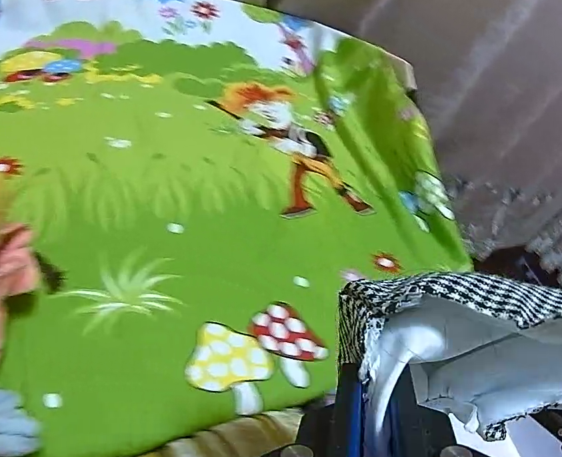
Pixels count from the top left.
Operator: Depth to the spot at pixel (446, 262), please.
Robot: Around 44.9 cm.
Operator: What's the difference between how far the spot at pixel (310, 21) is and how far the spot at pixel (66, 5) is from the camera?
Robot: Something like 17.9 cm.
Operator: Who is nearer to the camera, the spot at pixel (457, 377) or the spot at pixel (187, 405)?
Robot: The closer one is the spot at pixel (457, 377).
Operator: Tell which is farther away: the spot at pixel (502, 216) or the spot at pixel (350, 73).
Robot: The farther one is the spot at pixel (502, 216).
Operator: The spot at pixel (446, 262) is how far from the spot at pixel (502, 216)?
Robot: approx 84.1 cm
